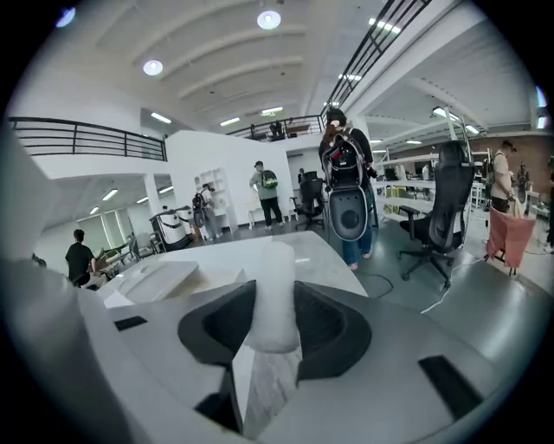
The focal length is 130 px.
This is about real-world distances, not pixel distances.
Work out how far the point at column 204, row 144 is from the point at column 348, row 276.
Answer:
4.54 m.
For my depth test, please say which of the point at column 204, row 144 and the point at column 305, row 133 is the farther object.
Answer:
The point at column 305, row 133.
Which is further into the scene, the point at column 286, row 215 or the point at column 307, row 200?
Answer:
The point at column 286, row 215.
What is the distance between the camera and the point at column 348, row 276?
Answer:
0.28 m.
